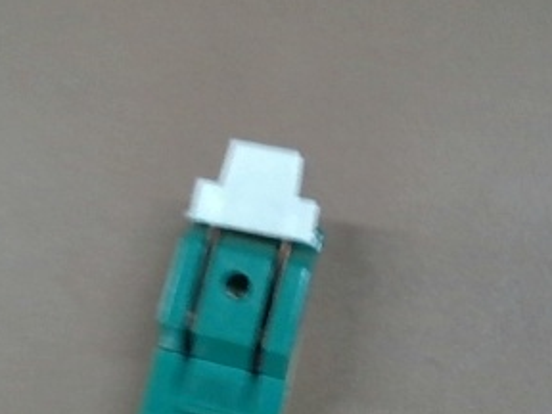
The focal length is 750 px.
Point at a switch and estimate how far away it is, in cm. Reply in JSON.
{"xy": [219, 391], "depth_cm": 22.8}
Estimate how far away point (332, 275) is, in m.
0.268
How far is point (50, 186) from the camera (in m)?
0.280
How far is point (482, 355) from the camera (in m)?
0.260
